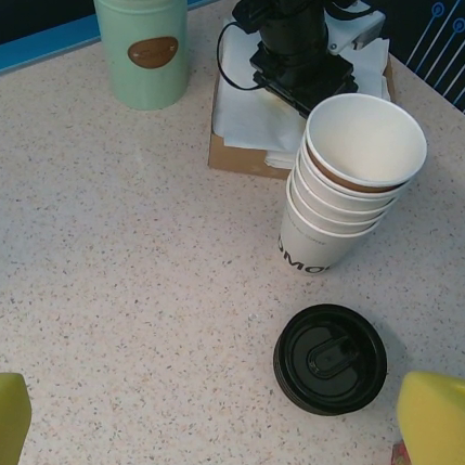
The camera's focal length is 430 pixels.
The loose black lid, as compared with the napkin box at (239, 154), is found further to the right in the image.
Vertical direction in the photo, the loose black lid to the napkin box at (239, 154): up.
